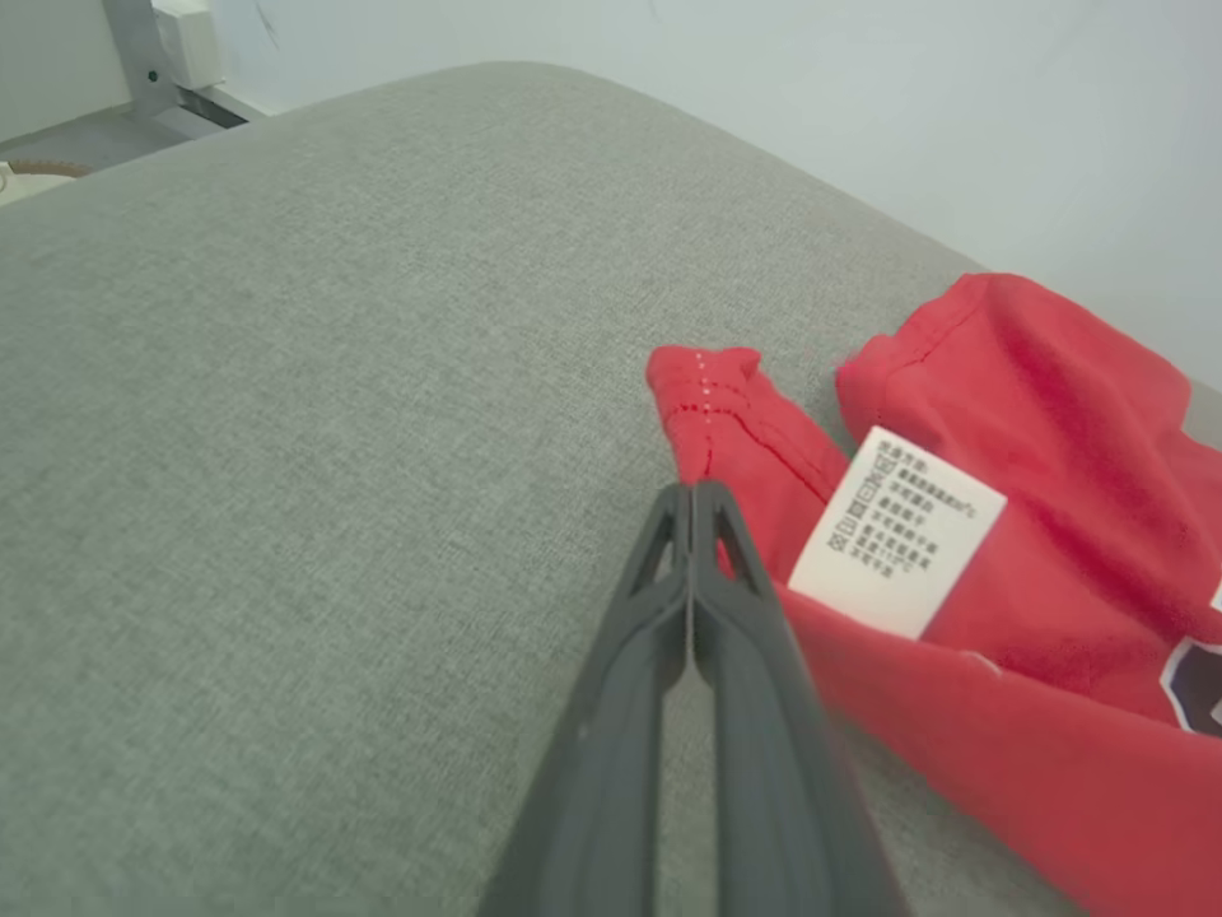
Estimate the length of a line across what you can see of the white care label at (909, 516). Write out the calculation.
Physical span ~ 3.4 cm
Edges: (854, 618), (941, 459)
Span in the image = sqrt((941 - 854)**2 + (618 - 459)**2) = 181 px
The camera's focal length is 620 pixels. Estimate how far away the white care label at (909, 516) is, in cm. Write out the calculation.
Distance = focal length * physical span / span in the image = 620 * 3.4 / 181 = 11.6 cm
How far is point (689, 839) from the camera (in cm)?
13.4
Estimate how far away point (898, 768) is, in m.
0.153
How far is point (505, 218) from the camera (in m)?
0.252
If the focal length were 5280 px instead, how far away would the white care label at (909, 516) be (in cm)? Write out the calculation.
Distance = focal length * physical span / span in the image = 5280 * 3.4 / 181 = 99.2 cm
